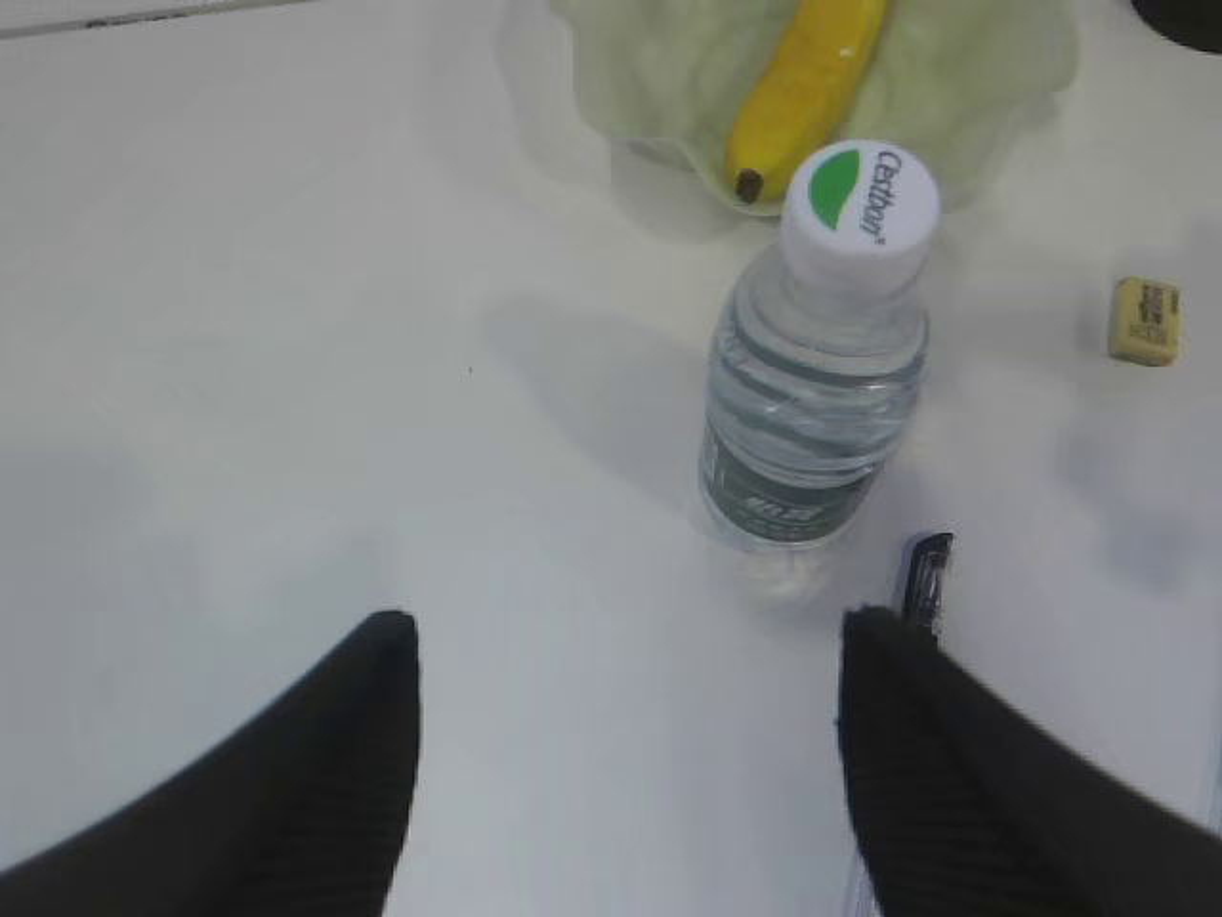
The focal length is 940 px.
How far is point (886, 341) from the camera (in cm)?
22.6
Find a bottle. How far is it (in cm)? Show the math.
Pixel: (820, 365)
Endpoints: (714, 333), (924, 356)
Span in pixels = sqrt((924 - 714)**2 + (356 - 333)**2) = 211 px
Physical span ~ 5.4 cm
Depth = focal length * physical span / span in pixels = 940 * 5.4 / 211 = 24.1 cm
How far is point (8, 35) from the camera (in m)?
0.478
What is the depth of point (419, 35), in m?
0.466
